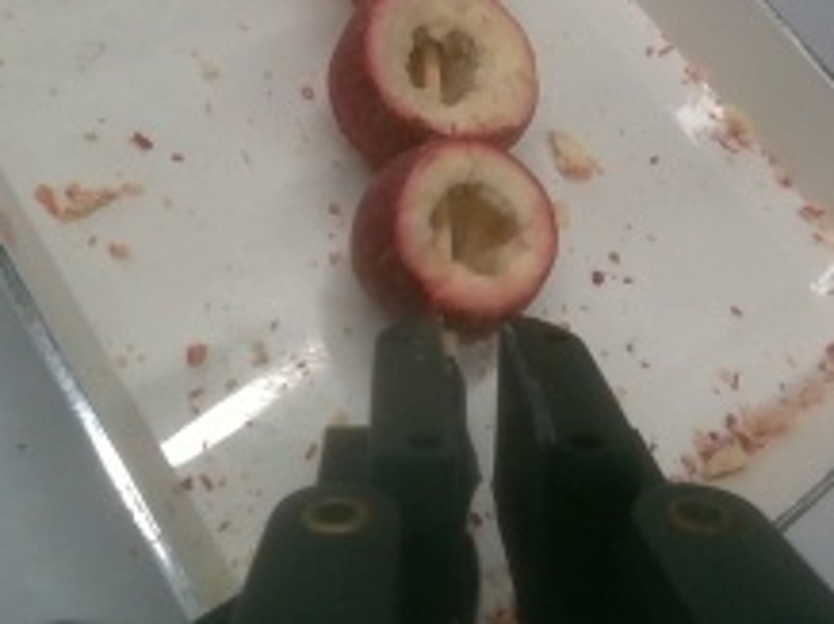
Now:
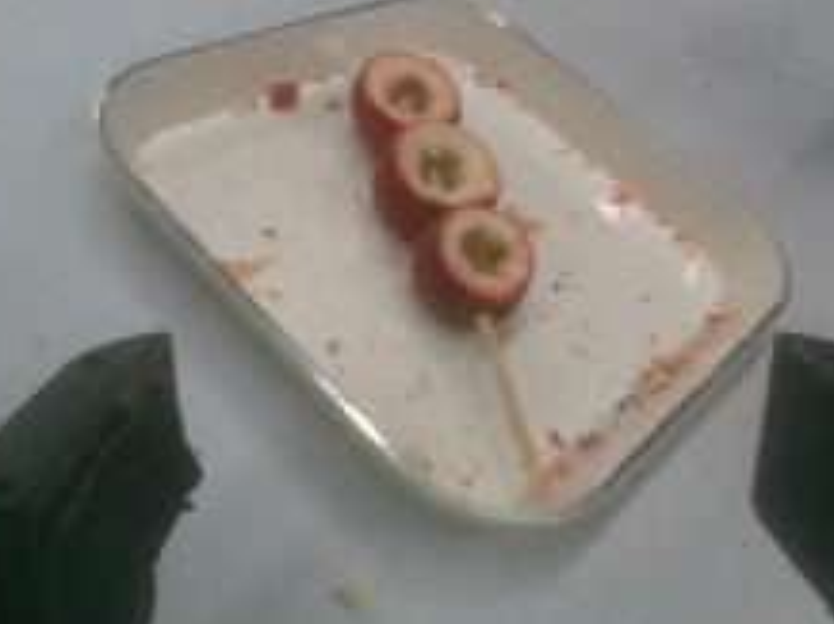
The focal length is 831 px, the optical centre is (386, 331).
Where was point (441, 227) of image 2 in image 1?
[409, 173]
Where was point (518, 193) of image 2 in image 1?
[569, 112]
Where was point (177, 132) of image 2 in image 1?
out of view
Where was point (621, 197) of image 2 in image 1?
[733, 134]
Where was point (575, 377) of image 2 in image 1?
hidden
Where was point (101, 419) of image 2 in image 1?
on the gripper
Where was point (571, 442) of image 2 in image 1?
hidden
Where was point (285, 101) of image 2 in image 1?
out of view
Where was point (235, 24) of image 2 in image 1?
out of view
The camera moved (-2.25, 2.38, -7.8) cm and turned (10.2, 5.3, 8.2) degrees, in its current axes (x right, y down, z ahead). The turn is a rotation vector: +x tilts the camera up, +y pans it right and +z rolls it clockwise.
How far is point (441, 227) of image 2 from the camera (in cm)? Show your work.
Same point in image 1: (409, 173)
Lens distortion: small
Corrected for the turn = (409, 173) rotated by (-10.2, -5.3, -8.2) degrees = (320, 326)
Parallax in x = 320 - 441 = -121 px
Pixels from centre = 320 - 386 = -66 px
Depth = (focal length * move right - pixels from centre * move ahead) / parallax = (831 * (-2.25) - (-66) * (-7.8)) / (-121) = (-1869.75 - 514.8) / (-121) = -2384.55 / (-121) = 19.7 cm
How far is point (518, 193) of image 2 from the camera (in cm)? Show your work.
Same point in image 1: (569, 112)
Lens distortion: small
Corrected for the turn = (569, 112) rotated by (-10.2, -5.3, -8.2) degrees = (464, 249)
Parallax in y = 249 - 193 = 56 px
Pixels from centre = 249 - 331 = -82 px
Depth = (focal length * move down - pixels from centre * move ahead) / parallax = (831 * 2.38 - (-82) * (-7.8)) / 56 = (1977.78 - 639.6) / 56 = 1338.18 / 56 = 23.9 cm
